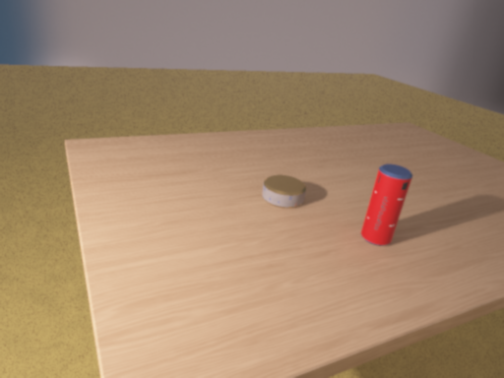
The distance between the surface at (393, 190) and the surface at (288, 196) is 19cm.
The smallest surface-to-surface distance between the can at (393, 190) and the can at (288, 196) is 13cm.
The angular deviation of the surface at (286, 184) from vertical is 90°.
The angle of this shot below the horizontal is 27°.
